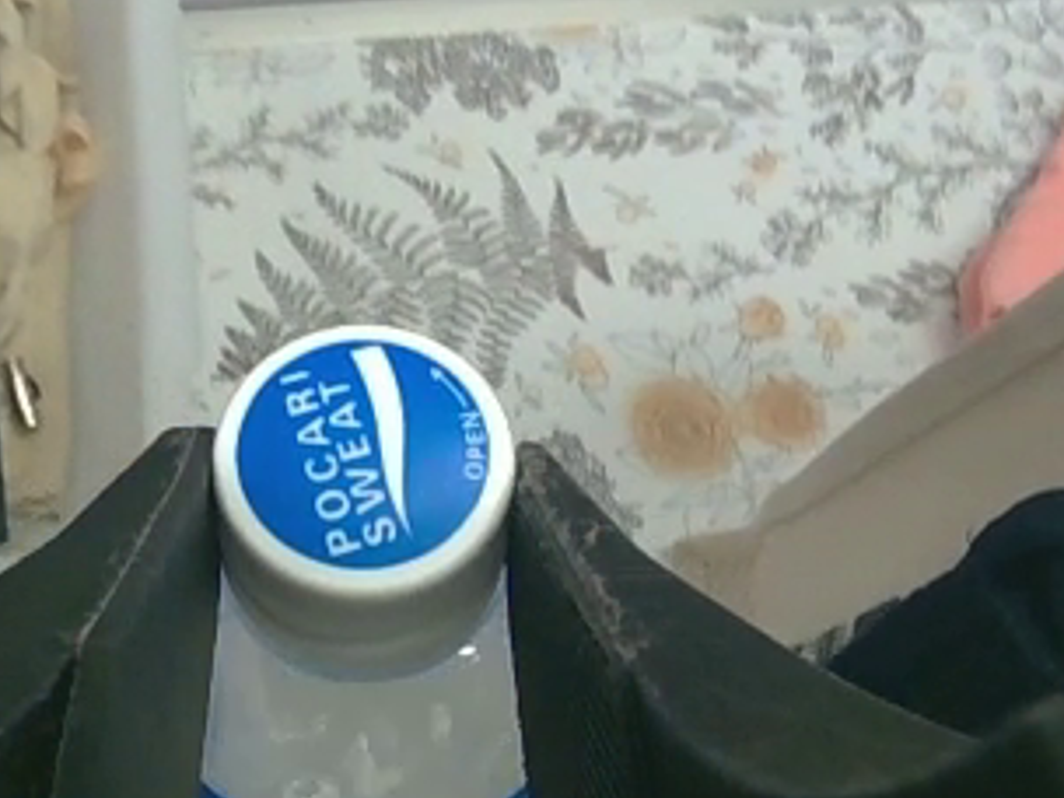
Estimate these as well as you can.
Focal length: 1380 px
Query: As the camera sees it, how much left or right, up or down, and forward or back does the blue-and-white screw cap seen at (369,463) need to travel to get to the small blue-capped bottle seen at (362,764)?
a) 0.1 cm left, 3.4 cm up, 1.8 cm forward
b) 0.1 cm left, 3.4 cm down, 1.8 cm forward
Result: b)
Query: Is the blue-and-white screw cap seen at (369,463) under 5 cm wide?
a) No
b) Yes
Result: b)
